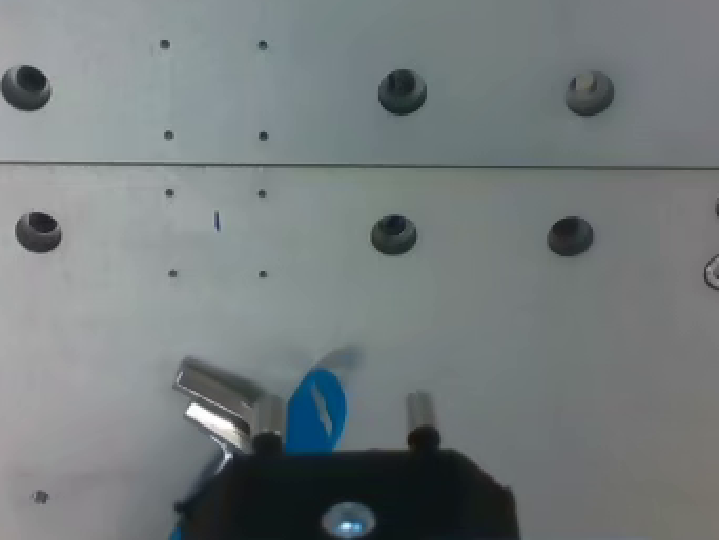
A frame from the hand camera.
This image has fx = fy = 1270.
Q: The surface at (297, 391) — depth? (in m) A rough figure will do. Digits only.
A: 0.53
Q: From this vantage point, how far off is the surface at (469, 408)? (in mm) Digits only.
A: 550
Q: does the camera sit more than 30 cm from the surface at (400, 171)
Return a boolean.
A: true
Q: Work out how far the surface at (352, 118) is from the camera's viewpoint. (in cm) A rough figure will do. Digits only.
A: 48
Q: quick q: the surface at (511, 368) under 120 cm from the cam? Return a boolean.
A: true
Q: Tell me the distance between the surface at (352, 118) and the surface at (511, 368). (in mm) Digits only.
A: 134
